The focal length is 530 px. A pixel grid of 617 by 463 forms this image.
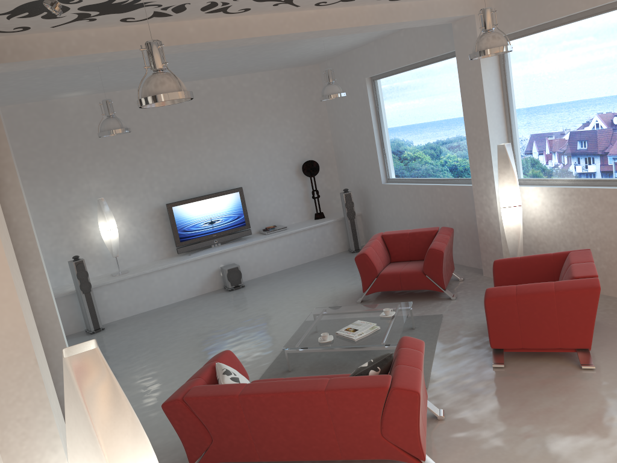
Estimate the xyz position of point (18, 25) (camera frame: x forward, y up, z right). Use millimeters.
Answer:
(3989, 1540, -2166)

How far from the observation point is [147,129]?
8.89 metres

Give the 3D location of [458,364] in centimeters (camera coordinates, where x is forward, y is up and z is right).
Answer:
(495, -123, 139)

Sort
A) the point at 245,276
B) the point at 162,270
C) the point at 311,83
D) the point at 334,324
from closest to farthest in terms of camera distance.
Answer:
1. the point at 334,324
2. the point at 162,270
3. the point at 245,276
4. the point at 311,83

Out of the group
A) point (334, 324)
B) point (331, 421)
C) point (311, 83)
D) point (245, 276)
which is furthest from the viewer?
point (311, 83)

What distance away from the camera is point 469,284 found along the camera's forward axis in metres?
7.03

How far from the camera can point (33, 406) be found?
199 cm

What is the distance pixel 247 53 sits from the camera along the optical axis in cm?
730

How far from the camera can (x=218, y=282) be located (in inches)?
356

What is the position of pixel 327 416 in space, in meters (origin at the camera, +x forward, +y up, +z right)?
(3.47, -1.20, 0.12)

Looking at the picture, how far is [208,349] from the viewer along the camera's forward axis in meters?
6.45

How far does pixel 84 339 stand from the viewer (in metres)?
7.72

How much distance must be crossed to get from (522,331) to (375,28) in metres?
3.57

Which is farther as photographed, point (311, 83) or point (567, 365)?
point (311, 83)

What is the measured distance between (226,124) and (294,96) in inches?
57.5

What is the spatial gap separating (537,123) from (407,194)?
2.71 m

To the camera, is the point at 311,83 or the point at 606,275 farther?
the point at 311,83

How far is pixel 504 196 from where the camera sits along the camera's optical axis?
622cm

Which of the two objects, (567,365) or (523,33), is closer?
(567,365)

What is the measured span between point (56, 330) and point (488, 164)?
5.16 meters

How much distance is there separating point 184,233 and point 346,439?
6179 mm

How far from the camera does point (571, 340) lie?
4.55 metres

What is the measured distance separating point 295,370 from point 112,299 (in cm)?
412
